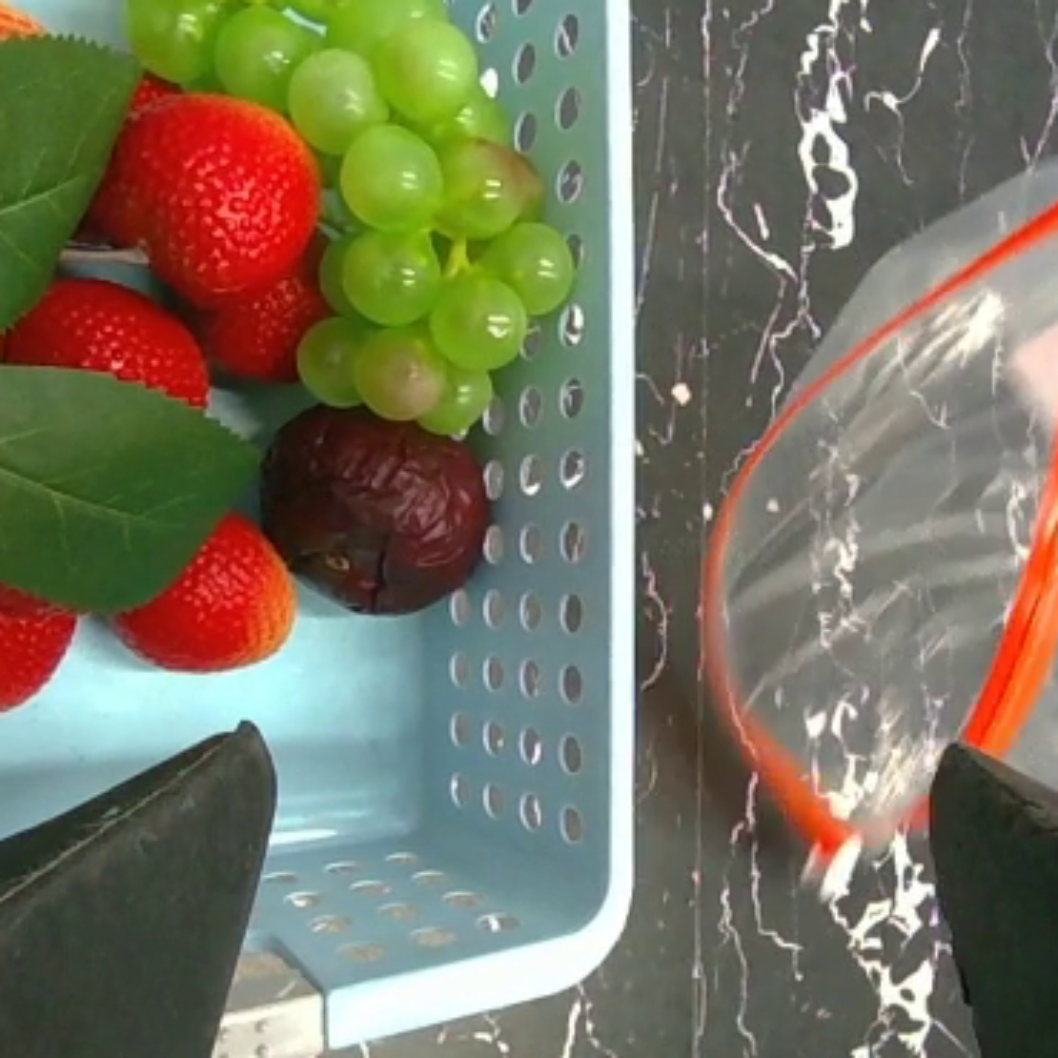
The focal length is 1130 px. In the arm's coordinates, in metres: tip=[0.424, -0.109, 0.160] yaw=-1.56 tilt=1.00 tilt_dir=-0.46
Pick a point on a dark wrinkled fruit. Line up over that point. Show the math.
Dark wrinkled fruit: at (376, 504)
Going straight down, the gripper lands at: (255, 688)
Error right in the image ≈ 0.007 m
Error up in the image ≈ 0.040 m
Image right, in the arm's axes = (cos(yaw), sin(yaw)) = (cos(-1.56), sin(-1.56)) = (0.011, -1.000)
Image up, in the arm's axes = (-sin(yaw), cos(yaw)) = (1.000, 0.011)
Move = error right × image right + error up × image up = 0.007 × (0.011, -1.000) + 0.040 × (1.000, 0.011) = (0.040, -0.007) m
Target = tip + move = (0.424, -0.109) + (0.040, -0.007) = (0.464, -0.116) m
Distance to move = √(0.040² + (-0.007)²) = 0.041 m
Lined up before moving (within 0.02 m)? 0.041 ≥ 0.02, so no
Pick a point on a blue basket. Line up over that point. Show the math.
Blue basket: at (450, 742)
Going straight down, the gripper lands at: (255, 688)
Error right in the image ≈ 0.042 m
Error up in the image ≈ -0.013 m
Image right, in the arm's axes = (cos(yaw), sin(yaw)) = (cos(-1.56), sin(-1.56)) = (0.011, -1.000)
Image up, in the arm's axes = (-sin(yaw), cos(yaw)) = (1.000, 0.011)
Move = error right × image right + error up × image up = 0.042 × (0.011, -1.000) + (-0.013) × (1.000, 0.011) = (-0.013, -0.042) m
Target = tip + move = (0.424, -0.109) + (-0.013, -0.042) = (0.411, -0.151) m
Distance to move = √((-0.013)² + (-0.042)²) = 0.044 m
Lined up before moving (within 0.02 m)? 0.044 ≥ 0.02, so no
